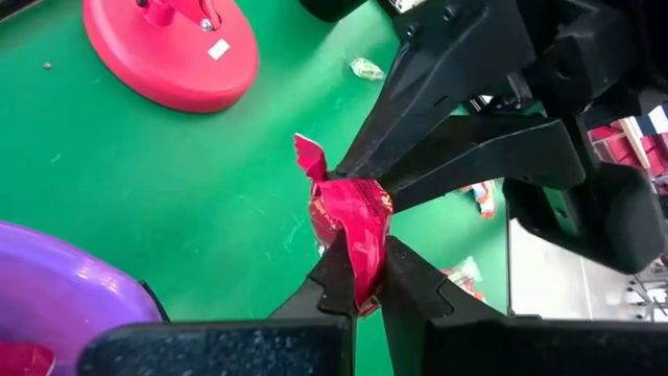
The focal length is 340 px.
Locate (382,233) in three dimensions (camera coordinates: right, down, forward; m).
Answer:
(0.013, 0.012, 0.099)

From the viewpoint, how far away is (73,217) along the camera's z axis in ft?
0.74

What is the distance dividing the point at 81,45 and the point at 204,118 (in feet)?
0.34

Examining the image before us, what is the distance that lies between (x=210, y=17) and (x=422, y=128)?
0.23m

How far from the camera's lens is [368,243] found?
95 millimetres

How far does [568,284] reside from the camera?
2.99 m

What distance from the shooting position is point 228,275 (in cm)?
28.4

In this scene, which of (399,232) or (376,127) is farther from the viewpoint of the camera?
(399,232)

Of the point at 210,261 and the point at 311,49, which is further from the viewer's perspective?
the point at 311,49

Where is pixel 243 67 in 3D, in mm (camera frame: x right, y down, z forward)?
(-91, -121, 329)

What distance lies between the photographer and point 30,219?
0.21 m

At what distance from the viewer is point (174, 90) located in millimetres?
280

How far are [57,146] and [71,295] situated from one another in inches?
6.56

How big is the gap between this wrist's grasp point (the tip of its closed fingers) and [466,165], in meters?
0.05

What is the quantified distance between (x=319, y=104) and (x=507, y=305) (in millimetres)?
481

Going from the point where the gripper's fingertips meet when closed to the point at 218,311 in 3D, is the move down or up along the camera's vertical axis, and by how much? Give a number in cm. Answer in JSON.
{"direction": "down", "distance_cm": 7.8}

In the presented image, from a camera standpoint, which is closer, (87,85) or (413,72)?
(413,72)

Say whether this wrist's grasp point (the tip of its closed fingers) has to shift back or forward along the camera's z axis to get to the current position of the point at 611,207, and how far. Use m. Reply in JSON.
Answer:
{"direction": "forward", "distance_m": 0.021}

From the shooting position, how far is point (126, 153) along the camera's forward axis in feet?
0.85

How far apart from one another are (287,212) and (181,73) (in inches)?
6.22

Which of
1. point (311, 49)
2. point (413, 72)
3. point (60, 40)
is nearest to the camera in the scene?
point (413, 72)

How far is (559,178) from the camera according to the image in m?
0.12

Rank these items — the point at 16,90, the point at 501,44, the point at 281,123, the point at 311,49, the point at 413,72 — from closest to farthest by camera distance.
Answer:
the point at 501,44 < the point at 413,72 < the point at 16,90 < the point at 281,123 < the point at 311,49

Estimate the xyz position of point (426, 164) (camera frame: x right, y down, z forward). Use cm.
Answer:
(3.2, -1.0, 12.3)

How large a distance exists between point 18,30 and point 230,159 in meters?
0.17

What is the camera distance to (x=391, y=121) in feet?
0.37

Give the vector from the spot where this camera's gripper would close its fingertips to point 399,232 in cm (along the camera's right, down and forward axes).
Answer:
(7.4, 3.6, 34.6)
